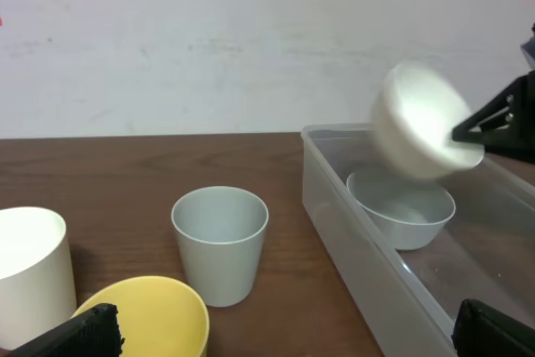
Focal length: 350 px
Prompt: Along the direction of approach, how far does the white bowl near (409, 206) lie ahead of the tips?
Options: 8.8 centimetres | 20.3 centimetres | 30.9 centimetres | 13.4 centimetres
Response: 30.9 centimetres

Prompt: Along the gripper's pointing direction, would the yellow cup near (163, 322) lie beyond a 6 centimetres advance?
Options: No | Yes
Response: Yes

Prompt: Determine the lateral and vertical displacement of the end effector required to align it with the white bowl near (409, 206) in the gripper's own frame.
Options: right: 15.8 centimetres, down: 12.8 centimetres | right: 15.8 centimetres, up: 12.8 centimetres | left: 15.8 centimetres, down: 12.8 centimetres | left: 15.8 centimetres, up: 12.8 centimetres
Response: right: 15.8 centimetres, down: 12.8 centimetres

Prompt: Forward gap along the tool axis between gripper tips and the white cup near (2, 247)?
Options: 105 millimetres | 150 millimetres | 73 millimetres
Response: 150 millimetres

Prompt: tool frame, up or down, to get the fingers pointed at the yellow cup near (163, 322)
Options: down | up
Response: down

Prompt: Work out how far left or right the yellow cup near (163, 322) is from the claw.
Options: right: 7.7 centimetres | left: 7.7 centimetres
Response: left: 7.7 centimetres

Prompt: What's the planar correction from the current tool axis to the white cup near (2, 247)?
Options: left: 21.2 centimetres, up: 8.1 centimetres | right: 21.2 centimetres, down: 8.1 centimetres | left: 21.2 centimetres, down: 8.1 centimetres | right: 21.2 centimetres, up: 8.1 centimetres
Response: left: 21.2 centimetres, down: 8.1 centimetres

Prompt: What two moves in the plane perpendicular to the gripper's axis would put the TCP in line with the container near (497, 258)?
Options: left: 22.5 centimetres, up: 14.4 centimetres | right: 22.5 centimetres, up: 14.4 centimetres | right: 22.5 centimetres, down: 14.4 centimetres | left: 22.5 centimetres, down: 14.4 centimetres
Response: right: 22.5 centimetres, down: 14.4 centimetres

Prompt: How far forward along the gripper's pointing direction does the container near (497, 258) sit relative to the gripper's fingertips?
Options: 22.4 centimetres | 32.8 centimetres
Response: 22.4 centimetres

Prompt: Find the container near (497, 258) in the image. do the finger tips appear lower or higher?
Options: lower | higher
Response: lower

